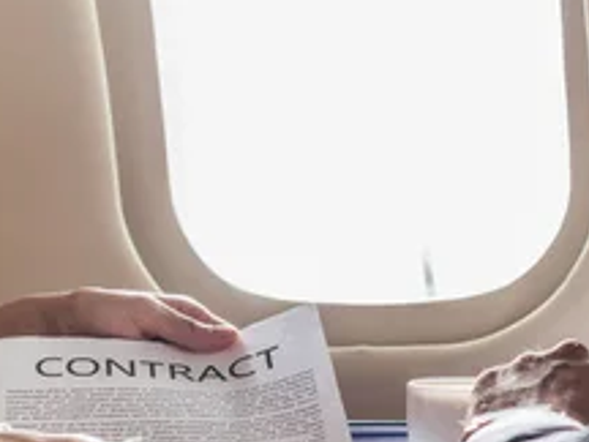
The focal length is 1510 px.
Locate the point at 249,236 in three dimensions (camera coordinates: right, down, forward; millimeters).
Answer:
(-47, 15, 1556)

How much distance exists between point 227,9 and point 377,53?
159 mm

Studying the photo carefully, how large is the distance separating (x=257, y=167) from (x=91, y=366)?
0.53 meters

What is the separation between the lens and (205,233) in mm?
1529

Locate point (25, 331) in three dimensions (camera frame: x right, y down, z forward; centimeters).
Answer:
(-22, 9, 125)

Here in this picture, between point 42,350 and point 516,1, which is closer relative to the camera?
point 42,350

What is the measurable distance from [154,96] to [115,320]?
0.35m

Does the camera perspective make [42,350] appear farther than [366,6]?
No

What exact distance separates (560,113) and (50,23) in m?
0.50

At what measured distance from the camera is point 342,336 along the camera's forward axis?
1.47m

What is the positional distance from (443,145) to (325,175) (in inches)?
4.9

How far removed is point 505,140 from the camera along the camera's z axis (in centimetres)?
151

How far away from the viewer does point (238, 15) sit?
1528 millimetres

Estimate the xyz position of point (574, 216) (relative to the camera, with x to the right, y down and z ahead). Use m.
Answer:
(0.26, 0.00, 1.41)

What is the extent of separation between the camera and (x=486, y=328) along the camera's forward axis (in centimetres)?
143

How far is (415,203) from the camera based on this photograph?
1.55 m

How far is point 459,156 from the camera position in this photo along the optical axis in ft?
5.04

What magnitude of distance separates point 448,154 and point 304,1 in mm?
215

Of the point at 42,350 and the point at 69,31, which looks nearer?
the point at 42,350

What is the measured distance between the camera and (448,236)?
1.54m

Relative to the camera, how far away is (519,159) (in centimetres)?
151
